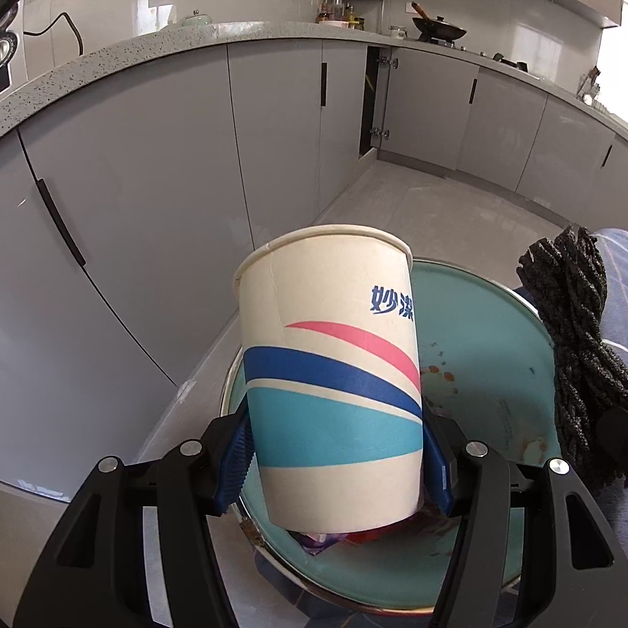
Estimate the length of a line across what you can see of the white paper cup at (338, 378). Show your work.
Physical size ≈ 5.1 cm
Edges: (247, 384), (418, 373)
Apparent size = √((418 − 247)² + (384 − 373)²) = 171 px
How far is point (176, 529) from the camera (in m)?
0.04
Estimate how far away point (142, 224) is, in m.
0.41
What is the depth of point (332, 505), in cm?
6.6
